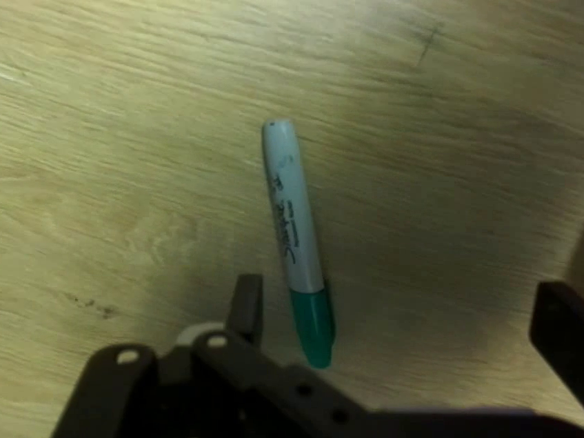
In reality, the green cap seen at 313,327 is 20 mm wide.
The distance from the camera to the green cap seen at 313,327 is 270 mm.
